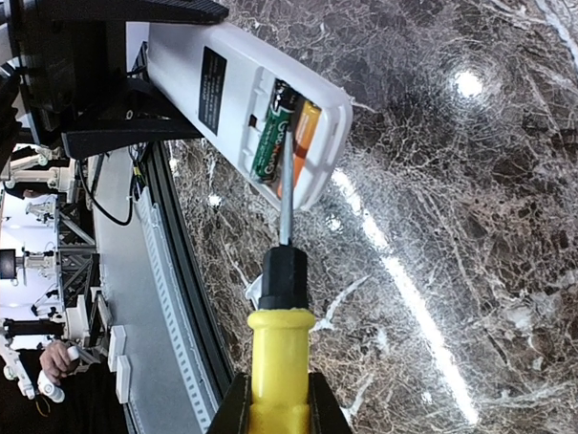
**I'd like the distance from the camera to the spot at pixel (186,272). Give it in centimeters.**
36.1 cm.

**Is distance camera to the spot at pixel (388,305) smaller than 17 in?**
Yes.

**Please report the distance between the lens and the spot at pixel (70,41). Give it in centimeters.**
11.6 cm.

